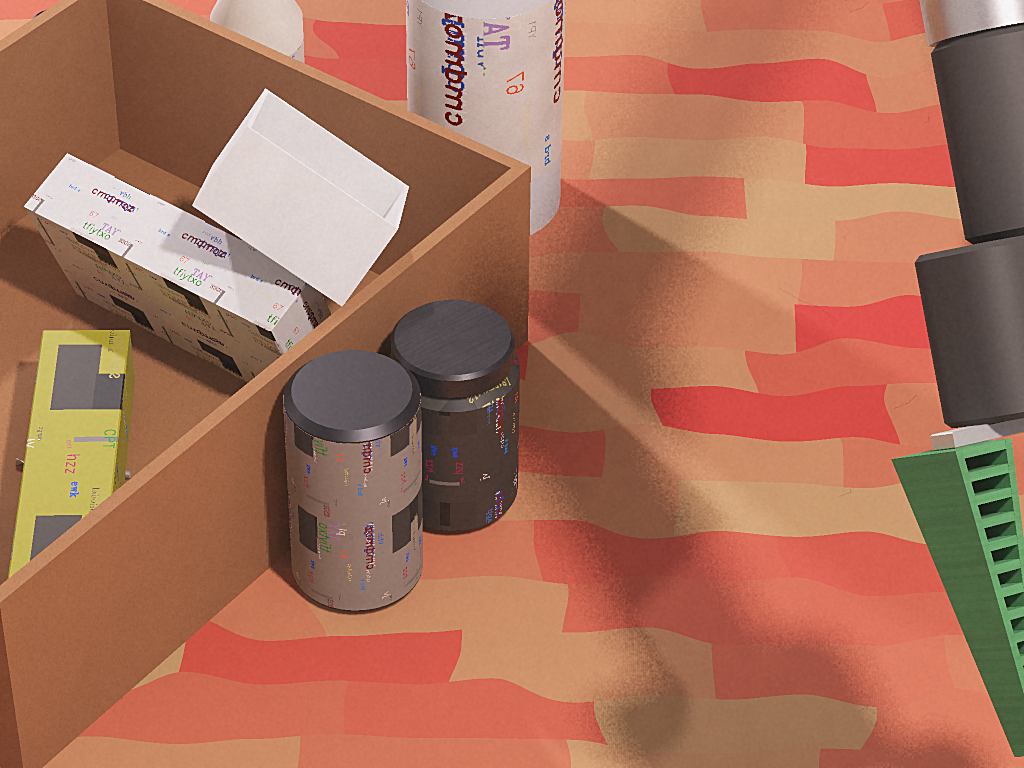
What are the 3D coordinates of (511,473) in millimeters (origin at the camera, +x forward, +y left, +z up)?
(1541, 0, -46)

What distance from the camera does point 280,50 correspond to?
171.4 cm

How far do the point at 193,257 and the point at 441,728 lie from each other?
29.2 centimetres

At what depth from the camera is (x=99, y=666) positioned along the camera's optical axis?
1433mm

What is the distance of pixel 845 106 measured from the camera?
6.005 feet

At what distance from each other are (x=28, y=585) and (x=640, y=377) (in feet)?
1.36

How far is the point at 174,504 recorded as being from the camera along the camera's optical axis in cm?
142.9

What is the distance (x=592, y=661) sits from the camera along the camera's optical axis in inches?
58.38

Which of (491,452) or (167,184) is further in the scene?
(167,184)

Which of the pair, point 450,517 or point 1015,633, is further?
point 450,517

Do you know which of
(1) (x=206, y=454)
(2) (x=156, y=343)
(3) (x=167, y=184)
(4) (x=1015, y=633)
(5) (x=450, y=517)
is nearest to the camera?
(4) (x=1015, y=633)

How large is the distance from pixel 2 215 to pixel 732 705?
0.53 m

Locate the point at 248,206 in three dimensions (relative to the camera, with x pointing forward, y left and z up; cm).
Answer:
(152.1, 13.2, 8.9)

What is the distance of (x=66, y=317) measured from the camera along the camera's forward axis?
1670 mm

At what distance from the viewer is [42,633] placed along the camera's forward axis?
138.0cm

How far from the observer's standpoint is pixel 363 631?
149.6cm

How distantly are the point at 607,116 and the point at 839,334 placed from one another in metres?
0.23

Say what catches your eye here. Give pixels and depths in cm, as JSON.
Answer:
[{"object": "jar", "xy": [463, 410], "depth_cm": 148.9}, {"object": "box", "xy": [172, 270], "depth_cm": 157.0}]
